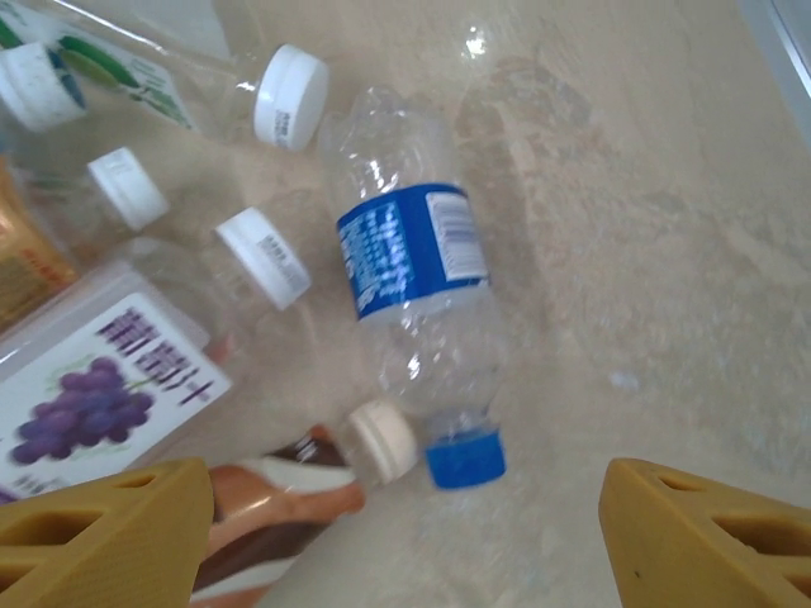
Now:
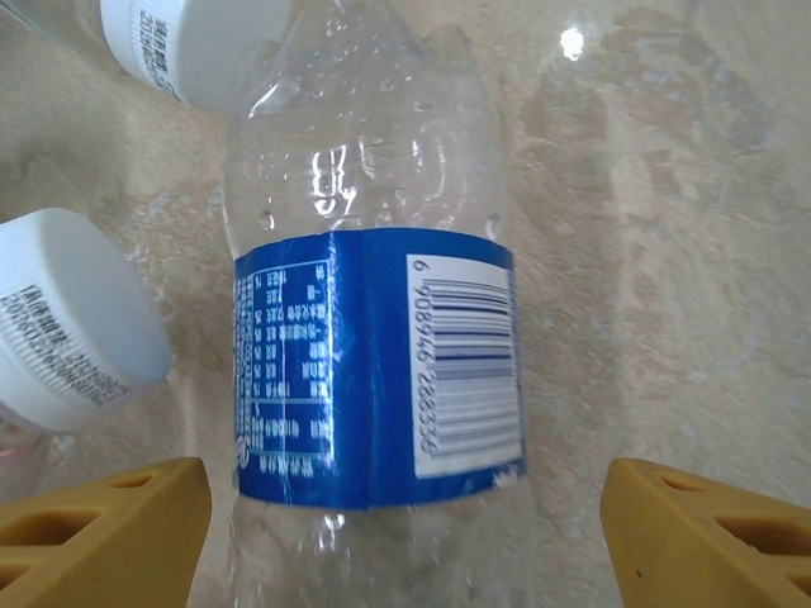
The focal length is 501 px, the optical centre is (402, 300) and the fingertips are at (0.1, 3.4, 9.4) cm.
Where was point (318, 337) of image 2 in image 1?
[397, 233]
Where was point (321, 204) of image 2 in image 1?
[384, 181]
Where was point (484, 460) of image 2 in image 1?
[473, 273]
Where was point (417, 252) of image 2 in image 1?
[430, 192]
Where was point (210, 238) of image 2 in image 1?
[298, 222]
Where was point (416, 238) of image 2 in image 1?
[428, 187]
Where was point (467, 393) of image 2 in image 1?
[460, 247]
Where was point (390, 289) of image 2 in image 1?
[421, 208]
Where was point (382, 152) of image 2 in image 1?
[403, 156]
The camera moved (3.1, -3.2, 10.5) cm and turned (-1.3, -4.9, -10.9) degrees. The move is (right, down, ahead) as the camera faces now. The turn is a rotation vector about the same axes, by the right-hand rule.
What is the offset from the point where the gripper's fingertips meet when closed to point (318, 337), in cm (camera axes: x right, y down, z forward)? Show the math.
Match in image 1: (397, 233)
Lens distortion: small
Corrected for the turn = (397, 233) rotated by (1.3, 4.9, 10.9) degrees = (454, 226)
Disparity in x = 454 - 318 = 136 px
Pixels from centre = 454 - 402 = 52 px
Depth = (focal length × move right - pixels from centre × move ahead) / disparity = (501 × 3.1 - 52 × 10.5) / 136 = (1553.1 - 546) / 136 = 1007.1 / 136 = 7.4 cm
Right of the camera = (x - centre x) × depth / focal length = (318 - 402) × 7.4 / 501 = -1.2 cm
Down from the camera = (y - centre y) × depth / focal length = (337 - 300) × 7.4 / 501 = 0.5 cm
Offset = (right, down, depth) - fingertips = (-1.2, 0.5, 7.4) - (0.1, 3.4, 9.4) = (-1.3, -2.9, -2.0) cm
Between the fingers? no
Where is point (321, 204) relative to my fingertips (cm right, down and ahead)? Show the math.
Match in image 1: (384, 181)
Lens distortion: small
Corrected for the turn = (384, 181) rotated by (1.3, 4.9, 10.9) degrees = (451, 171)
Disparity in x = 451 - 321 = 130 px
Pixels from centre = 451 - 402 = 49 px
Depth = (focal length × move right - pixels from centre × move ahead) / disparity = (501 × 3.1 - 49 × 10.5) / 130 = (1553.1 - 514.5) / 130 = 1038.6 / 130 = 8.0 cm
Right of the camera = (x - centre x) × depth / focal length = (321 - 402) × 8.0 / 501 = -1.3 cm
Down from the camera = (y - centre y) × depth / focal length = (204 - 300) × 8.0 / 501 = -1.5 cm
Offset = (right, down, depth) - fingertips = (-1.3, -1.5, 8.0) - (0.1, 3.4, 9.4) = (-1.4, -4.9, -1.4) cm
Between the fingers? no
